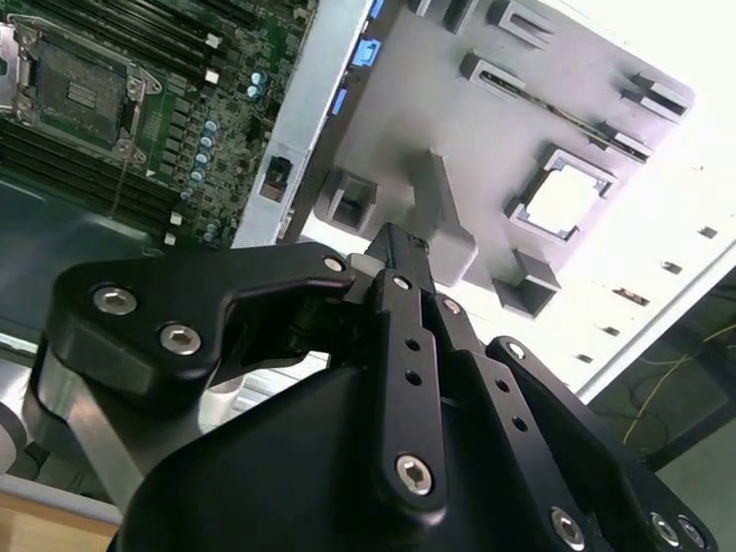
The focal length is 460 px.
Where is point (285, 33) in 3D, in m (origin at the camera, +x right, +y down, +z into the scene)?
(-0.053, -0.158, 0.297)

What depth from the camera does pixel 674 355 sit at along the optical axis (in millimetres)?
1491

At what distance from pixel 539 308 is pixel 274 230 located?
25.4 centimetres

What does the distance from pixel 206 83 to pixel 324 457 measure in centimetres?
30.6

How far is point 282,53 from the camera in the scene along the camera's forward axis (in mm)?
303

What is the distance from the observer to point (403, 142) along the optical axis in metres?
0.34

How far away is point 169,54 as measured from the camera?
1.000 ft

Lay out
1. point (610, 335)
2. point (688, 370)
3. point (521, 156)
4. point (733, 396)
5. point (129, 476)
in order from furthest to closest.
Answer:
1. point (688, 370)
2. point (733, 396)
3. point (610, 335)
4. point (521, 156)
5. point (129, 476)

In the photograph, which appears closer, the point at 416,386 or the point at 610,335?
the point at 416,386

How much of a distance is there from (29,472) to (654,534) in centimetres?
219.1

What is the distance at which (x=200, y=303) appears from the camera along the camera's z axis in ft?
0.26

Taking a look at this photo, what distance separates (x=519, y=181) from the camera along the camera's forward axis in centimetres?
35.5

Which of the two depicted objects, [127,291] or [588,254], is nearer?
[127,291]

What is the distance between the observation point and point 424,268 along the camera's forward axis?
143 mm

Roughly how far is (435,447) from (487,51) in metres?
0.31

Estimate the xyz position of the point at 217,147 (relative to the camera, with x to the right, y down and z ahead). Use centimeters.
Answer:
(-11.1, -9.4, 33.9)

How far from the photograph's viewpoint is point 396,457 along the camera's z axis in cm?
6.4

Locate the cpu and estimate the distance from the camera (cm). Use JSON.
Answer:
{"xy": [565, 200], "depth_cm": 34.7}
